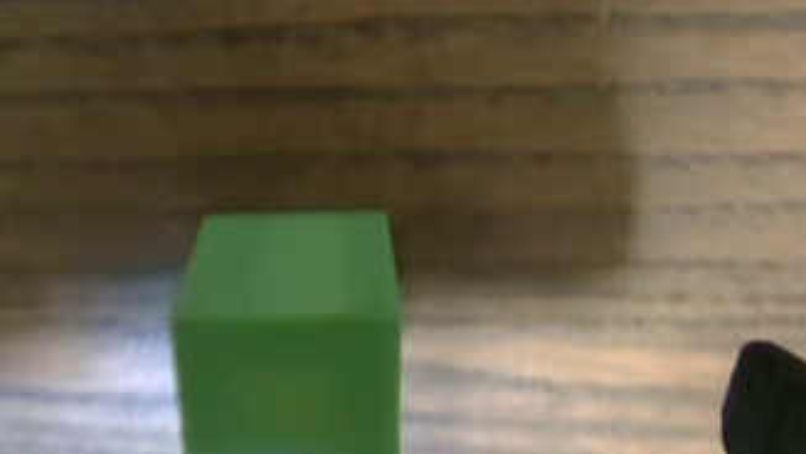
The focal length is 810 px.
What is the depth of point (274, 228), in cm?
11.1
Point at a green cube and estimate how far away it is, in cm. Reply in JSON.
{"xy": [284, 349], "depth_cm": 9.4}
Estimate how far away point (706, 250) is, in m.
0.12
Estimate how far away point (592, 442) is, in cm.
13.2
